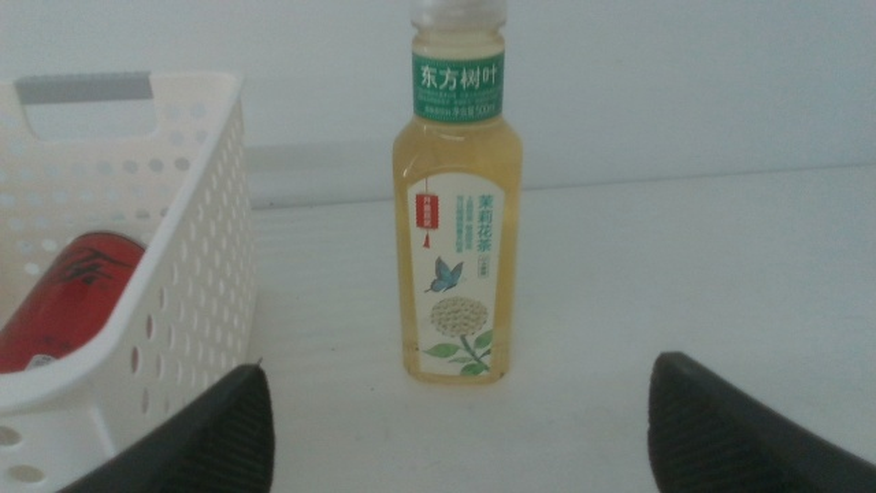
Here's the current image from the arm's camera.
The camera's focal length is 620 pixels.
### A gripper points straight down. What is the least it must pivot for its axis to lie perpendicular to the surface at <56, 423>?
77°

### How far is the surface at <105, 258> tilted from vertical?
71°

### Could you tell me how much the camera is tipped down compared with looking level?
31°

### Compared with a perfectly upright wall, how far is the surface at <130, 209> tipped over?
1°

